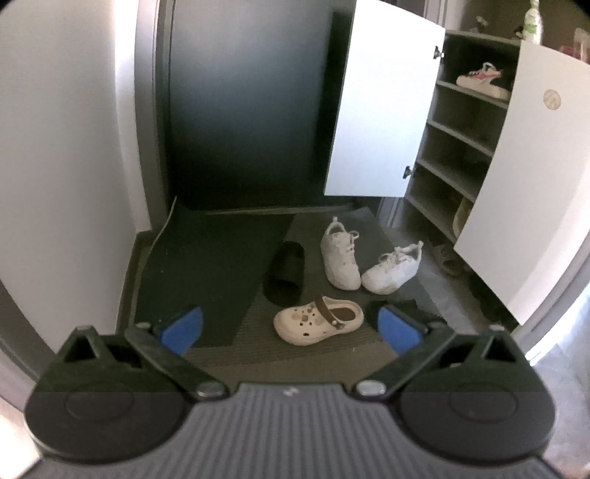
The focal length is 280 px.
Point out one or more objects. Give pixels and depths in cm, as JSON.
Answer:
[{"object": "shoe cabinet", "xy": [460, 147], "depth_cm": 100.7}, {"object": "entry mat", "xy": [207, 265], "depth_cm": 89.4}]

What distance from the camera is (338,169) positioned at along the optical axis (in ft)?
3.213

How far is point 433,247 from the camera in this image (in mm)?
1112

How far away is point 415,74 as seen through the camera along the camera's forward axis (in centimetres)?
78.0

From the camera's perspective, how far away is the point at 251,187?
1147 mm

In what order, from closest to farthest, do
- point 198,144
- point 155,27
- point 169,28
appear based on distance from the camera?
point 155,27 → point 169,28 → point 198,144

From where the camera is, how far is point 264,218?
45.54 inches

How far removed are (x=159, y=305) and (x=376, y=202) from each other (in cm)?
97.6

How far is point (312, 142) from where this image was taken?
1.095m

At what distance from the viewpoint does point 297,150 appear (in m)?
1.100

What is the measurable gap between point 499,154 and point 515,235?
0.243 m

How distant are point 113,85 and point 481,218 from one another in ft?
3.910

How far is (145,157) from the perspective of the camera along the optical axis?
0.751m

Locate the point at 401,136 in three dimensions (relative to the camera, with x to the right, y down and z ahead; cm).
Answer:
(42.9, -41.1, 93.7)

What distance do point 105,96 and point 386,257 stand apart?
1.021m

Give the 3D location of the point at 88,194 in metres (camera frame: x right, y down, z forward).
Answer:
(-0.464, -0.113, 0.495)

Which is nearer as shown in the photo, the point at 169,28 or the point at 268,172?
the point at 169,28

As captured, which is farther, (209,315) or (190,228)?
(190,228)
